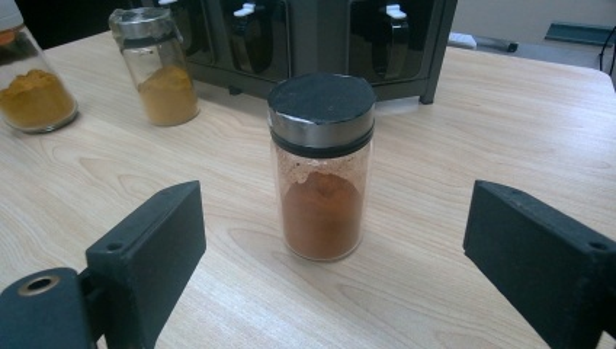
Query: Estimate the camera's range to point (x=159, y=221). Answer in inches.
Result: Point (x=159, y=221) sits about 3.0 in away.
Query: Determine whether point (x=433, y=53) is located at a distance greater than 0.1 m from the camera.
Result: yes
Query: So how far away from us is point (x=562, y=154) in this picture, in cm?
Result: It's 31.7 cm away.
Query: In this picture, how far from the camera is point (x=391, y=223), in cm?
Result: 25.3 cm, roughly.
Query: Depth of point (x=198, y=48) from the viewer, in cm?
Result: I'd say 41.4 cm.
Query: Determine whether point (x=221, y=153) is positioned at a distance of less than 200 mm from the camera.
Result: no
